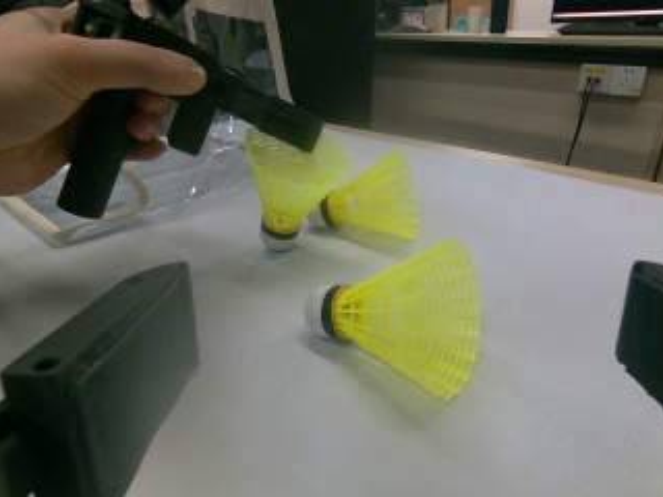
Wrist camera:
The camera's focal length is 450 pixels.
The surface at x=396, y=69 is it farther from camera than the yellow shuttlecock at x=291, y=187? Yes
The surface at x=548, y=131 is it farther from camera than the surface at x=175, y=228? Yes
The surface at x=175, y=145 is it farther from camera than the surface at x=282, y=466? Yes
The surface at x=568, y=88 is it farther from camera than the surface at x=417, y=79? No
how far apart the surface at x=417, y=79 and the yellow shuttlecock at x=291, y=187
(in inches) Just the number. 66.2
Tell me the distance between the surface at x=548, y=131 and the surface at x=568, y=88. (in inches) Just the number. 6.0
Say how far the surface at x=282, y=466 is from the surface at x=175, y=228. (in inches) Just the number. 9.3
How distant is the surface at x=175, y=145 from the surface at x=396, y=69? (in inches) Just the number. 69.4
